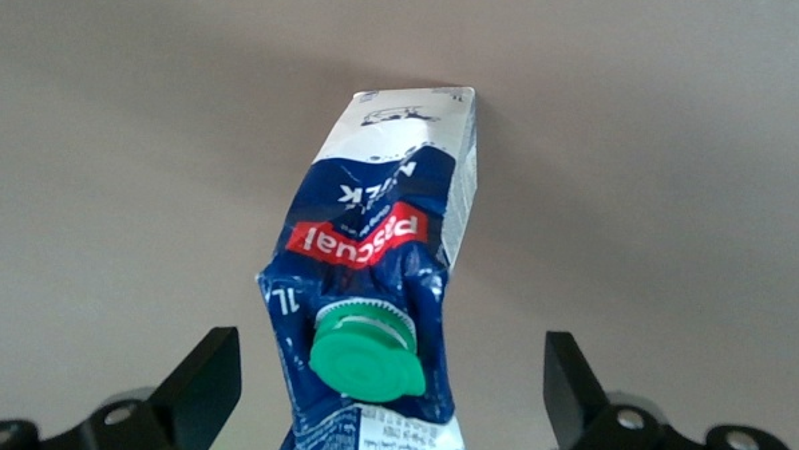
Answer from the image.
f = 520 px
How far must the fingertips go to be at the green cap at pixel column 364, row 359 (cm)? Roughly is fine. 2
